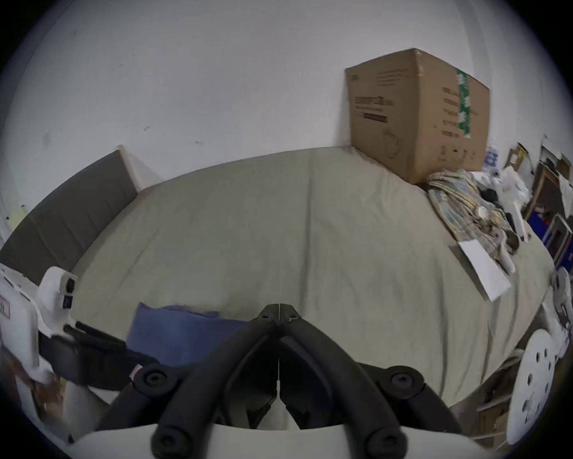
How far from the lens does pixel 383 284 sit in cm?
27.5

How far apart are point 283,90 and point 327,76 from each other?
0.27 meters

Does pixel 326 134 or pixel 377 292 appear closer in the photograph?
pixel 377 292

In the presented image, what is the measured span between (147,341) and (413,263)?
0.51 meters

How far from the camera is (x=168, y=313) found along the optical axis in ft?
0.84

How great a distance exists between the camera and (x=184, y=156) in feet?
3.17

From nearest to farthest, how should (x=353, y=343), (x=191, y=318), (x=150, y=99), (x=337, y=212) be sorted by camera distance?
(x=353, y=343), (x=191, y=318), (x=337, y=212), (x=150, y=99)

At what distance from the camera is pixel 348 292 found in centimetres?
27.7

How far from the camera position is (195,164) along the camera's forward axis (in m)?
1.01

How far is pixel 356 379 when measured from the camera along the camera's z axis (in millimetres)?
44

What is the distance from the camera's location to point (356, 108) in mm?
813

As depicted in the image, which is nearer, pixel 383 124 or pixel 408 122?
pixel 408 122

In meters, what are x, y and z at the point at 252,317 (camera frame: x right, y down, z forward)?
(-0.054, 0.140, 0.263)

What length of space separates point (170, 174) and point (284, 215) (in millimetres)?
1007

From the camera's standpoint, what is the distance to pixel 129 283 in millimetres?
332

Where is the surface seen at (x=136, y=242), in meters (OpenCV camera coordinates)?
(-0.510, 0.043, 0.472)

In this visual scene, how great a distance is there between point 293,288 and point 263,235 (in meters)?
0.16

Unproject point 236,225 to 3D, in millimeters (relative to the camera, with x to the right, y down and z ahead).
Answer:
(-133, -11, 467)

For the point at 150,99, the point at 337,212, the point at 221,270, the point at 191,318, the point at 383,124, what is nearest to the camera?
the point at 191,318

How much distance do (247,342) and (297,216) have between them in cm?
41.0

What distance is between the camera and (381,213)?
43.0 centimetres

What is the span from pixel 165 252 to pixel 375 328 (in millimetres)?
502

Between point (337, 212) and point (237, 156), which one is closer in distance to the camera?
point (337, 212)
